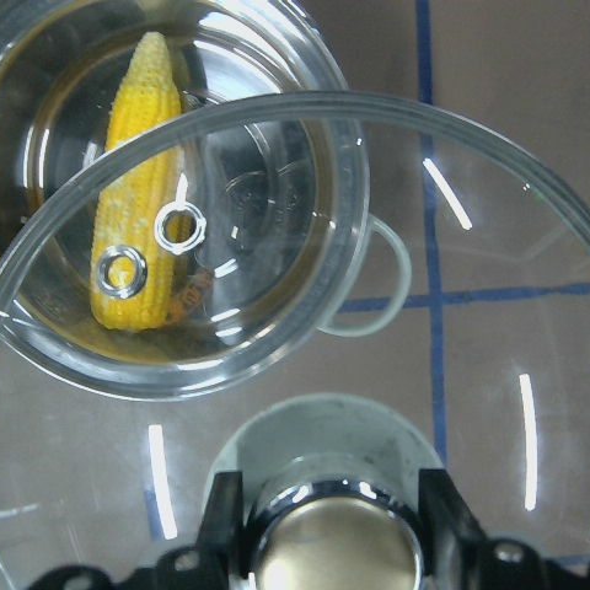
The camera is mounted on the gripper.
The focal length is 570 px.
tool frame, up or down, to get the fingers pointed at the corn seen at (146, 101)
Go up.
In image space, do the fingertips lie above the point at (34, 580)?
Yes.
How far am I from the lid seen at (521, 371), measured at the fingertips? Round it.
I estimate 34 cm.
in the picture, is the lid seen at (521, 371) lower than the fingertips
No.
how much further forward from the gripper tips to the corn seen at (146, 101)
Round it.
Something like 20 cm.
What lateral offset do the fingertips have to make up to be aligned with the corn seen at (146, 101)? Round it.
Probably 10 cm to the left.
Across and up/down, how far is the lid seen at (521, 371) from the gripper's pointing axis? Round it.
Move the gripper 17 cm to the right and 4 cm down.
